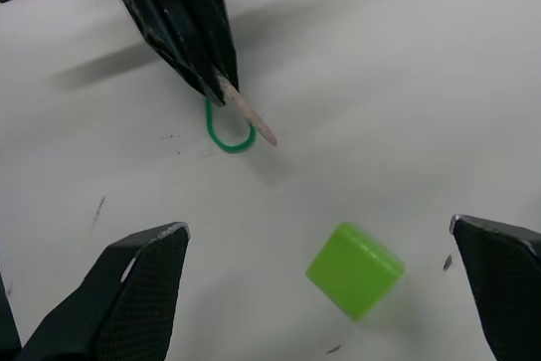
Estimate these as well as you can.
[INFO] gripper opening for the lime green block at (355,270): 1.1 in
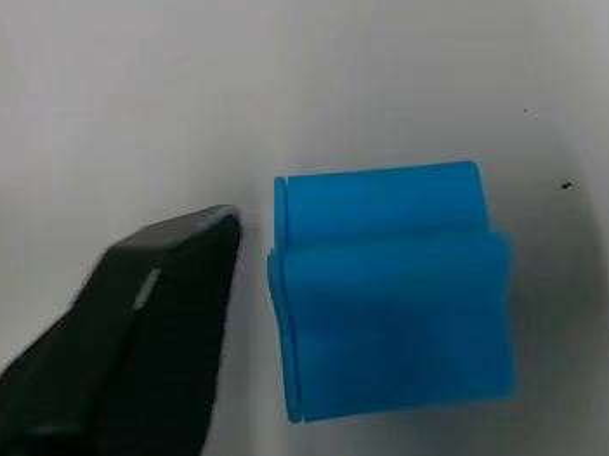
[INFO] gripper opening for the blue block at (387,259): 1.2 in
